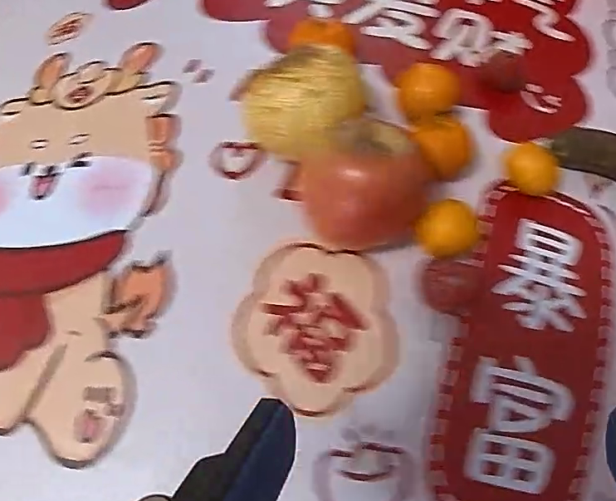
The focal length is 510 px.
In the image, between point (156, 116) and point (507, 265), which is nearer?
point (507, 265)

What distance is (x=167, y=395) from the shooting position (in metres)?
0.24

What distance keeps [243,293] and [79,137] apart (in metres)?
0.16

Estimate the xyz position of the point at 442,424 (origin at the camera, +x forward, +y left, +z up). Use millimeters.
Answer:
(238, -65, -87)

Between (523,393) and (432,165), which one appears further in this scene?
(432,165)

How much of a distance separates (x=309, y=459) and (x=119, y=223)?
0.551 ft

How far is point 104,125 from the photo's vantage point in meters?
0.32

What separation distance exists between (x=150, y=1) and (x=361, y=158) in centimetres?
26.8

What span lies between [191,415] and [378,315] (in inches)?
4.34

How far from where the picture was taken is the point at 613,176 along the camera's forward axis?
0.985ft

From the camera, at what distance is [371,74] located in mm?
341

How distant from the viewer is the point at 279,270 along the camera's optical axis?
0.901ft

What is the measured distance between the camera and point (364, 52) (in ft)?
1.15

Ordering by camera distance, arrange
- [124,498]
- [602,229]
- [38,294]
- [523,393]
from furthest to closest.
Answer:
[602,229], [38,294], [523,393], [124,498]

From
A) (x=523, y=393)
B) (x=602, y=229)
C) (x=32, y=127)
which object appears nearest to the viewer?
(x=523, y=393)

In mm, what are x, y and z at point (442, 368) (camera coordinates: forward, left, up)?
(251, -68, -61)

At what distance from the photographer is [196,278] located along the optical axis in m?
0.27

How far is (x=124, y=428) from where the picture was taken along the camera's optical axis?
237 millimetres

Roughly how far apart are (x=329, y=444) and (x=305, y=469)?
0.02 metres

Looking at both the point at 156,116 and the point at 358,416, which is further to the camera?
the point at 156,116

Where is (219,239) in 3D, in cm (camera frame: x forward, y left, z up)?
(28.2, 5.0, 0.6)

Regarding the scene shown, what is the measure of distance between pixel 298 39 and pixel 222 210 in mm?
121

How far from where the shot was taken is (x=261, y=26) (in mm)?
361
